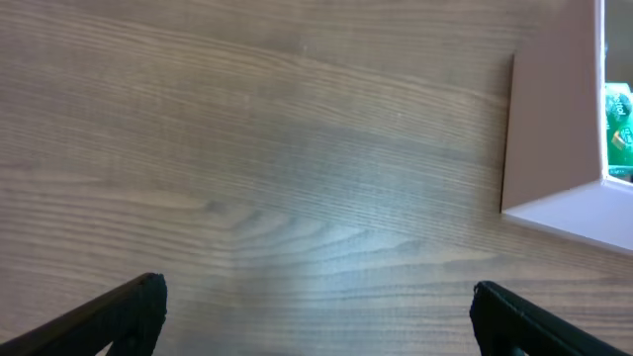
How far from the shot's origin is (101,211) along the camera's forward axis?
257 mm

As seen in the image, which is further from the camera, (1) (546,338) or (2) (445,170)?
(2) (445,170)

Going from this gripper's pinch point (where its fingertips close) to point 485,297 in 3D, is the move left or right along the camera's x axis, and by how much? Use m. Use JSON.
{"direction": "right", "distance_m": 0.048}

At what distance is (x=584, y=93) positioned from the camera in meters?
0.226

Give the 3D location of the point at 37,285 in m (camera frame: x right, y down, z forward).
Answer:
(-0.209, 0.079, 0.237)

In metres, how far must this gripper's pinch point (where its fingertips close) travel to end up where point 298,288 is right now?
0.168

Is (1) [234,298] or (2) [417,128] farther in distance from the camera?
(2) [417,128]

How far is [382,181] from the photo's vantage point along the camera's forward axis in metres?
0.288

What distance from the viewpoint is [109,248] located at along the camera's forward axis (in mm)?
250

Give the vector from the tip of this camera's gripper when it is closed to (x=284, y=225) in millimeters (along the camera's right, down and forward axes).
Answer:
(-27, 5, 173)

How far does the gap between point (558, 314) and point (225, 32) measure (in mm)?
397

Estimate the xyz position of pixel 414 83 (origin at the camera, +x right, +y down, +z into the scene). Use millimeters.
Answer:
(98, -96, 323)

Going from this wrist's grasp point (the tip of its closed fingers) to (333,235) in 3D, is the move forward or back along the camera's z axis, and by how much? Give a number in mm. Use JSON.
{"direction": "forward", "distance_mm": 174}

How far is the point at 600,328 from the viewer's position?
0.266 metres

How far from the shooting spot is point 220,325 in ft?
0.790

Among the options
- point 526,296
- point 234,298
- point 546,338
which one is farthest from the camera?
point 526,296

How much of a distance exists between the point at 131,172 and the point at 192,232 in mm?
75

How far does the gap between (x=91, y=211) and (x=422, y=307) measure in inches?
10.96

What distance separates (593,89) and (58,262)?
0.409 metres

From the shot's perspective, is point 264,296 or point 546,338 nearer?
point 546,338

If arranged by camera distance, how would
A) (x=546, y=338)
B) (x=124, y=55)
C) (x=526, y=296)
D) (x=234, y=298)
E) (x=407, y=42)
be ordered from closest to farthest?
(x=546, y=338) < (x=234, y=298) < (x=526, y=296) < (x=124, y=55) < (x=407, y=42)

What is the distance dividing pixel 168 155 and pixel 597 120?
32.1 centimetres

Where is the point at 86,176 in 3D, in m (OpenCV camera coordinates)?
(-0.192, -0.002, 0.265)

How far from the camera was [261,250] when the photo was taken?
260 millimetres

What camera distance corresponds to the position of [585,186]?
0.207m

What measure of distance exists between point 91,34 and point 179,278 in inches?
9.84

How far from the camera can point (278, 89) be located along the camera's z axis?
0.306m
